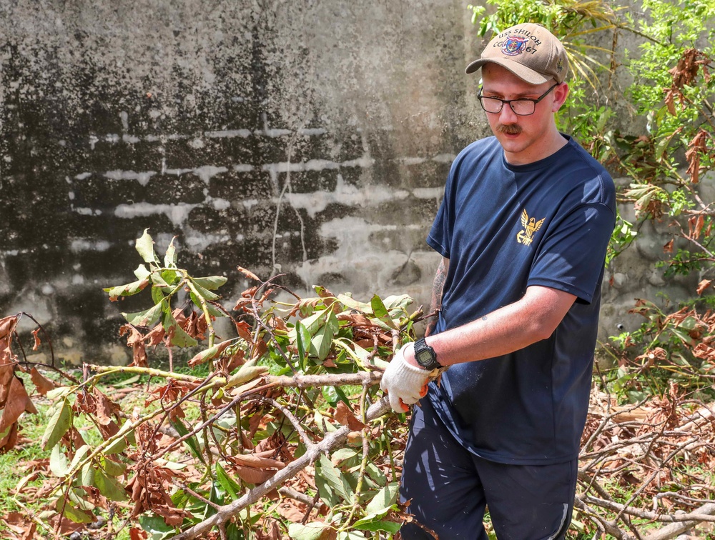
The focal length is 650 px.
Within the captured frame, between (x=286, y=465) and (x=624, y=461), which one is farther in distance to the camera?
(x=624, y=461)

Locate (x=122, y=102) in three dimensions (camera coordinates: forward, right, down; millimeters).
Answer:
(3795, -1369, -978)

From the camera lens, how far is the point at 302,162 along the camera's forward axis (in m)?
3.95

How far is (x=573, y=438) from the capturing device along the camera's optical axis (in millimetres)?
1978

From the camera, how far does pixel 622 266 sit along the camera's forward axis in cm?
415

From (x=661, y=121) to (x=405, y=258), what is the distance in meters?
1.68

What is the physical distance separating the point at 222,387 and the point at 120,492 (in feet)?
1.48

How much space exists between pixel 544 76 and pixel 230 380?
1.29 meters

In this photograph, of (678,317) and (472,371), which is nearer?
(472,371)

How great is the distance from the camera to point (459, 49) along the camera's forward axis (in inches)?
154

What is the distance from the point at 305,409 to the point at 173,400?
0.45m

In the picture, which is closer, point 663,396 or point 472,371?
point 472,371

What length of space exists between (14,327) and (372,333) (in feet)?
3.87

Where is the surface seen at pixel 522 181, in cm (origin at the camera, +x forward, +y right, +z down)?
(198, 50, -27)

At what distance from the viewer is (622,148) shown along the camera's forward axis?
391cm

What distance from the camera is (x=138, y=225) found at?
396 centimetres

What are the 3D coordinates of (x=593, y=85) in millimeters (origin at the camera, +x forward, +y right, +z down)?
(3676, 1330, -1044)

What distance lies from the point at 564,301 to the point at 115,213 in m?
3.00

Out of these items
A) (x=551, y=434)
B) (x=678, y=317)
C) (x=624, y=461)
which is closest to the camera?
(x=551, y=434)

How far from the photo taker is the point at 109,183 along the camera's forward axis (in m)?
3.89

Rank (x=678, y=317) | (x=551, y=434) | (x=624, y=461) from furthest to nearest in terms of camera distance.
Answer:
(x=678, y=317) > (x=624, y=461) > (x=551, y=434)

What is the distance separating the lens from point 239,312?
4.18 metres

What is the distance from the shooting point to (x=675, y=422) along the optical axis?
278cm
